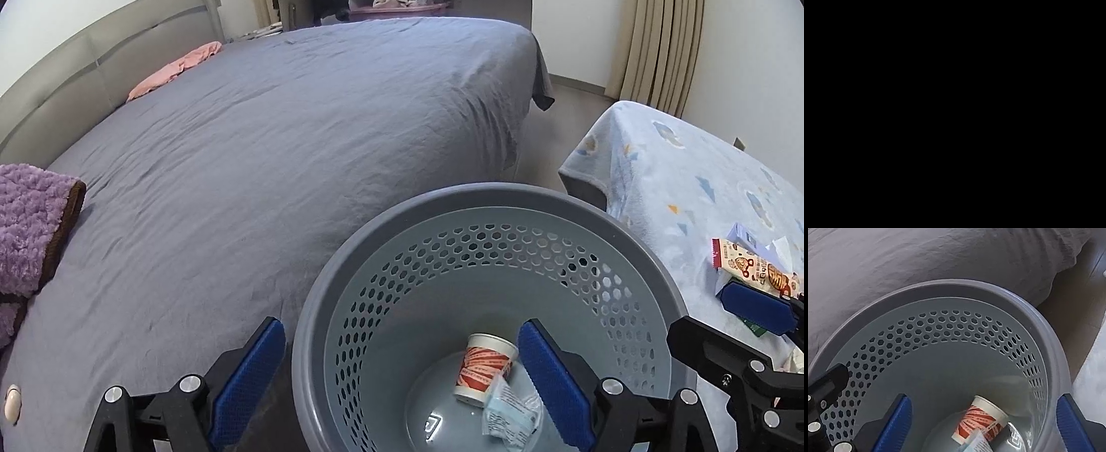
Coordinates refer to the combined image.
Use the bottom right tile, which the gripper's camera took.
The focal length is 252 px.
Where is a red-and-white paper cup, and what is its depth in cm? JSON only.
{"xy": [981, 422], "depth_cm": 37.3}
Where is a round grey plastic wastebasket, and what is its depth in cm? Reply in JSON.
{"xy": [1036, 323], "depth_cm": 21.0}
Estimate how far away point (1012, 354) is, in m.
0.288
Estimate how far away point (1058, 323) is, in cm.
81.1
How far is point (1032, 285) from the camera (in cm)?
55.3
